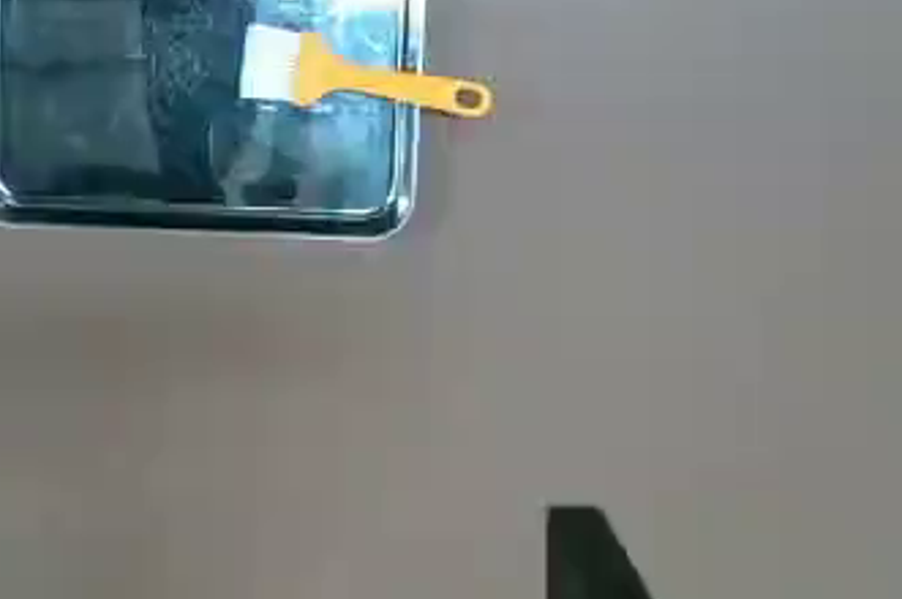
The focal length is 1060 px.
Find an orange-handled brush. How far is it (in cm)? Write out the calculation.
Location: (290, 66)
Opposite edges: (242, 59), (491, 94)
Apparent size = √((491 − 242)² + (94 − 59)²) = 251 px
Actual size ≈ 14.6 cm
Depth = focal length × actual size ÷ apparent size = 1060 × 14.6 ÷ 251 = 61.7 cm
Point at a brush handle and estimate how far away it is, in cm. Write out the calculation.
Location: (459, 99)
Opposite edges: (335, 78), (491, 102)
Apparent size = √((491 − 335)² + (102 − 78)²) = 158 px
Actual size ≈ 9.2 cm
Depth = focal length × actual size ÷ apparent size = 1060 × 9.2 ÷ 158 = 61.7 cm
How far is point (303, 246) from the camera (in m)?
0.639
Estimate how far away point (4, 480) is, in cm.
66.0
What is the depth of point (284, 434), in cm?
65.3
